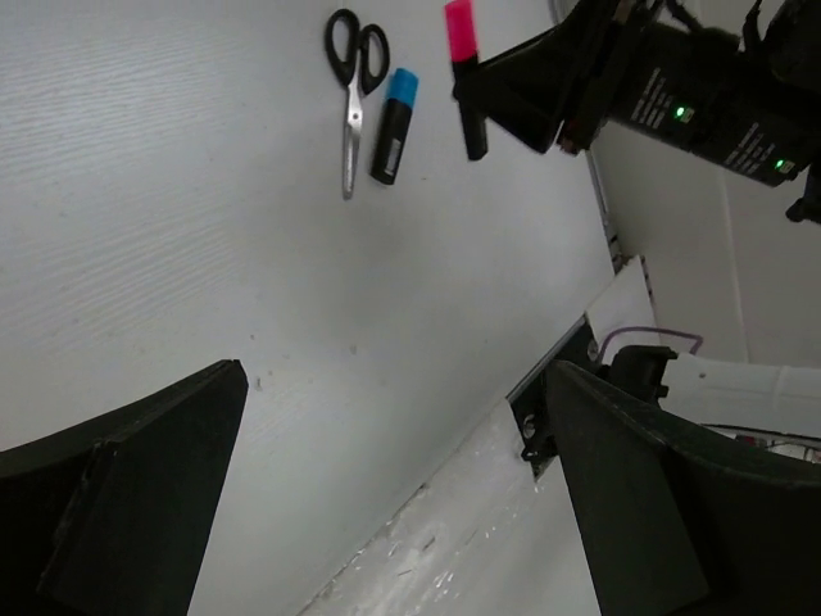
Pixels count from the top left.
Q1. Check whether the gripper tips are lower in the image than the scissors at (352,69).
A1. yes

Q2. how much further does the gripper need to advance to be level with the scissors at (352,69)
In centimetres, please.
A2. 34.2

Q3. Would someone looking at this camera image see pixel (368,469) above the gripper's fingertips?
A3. no

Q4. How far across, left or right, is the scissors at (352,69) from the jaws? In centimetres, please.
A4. 4.5 left

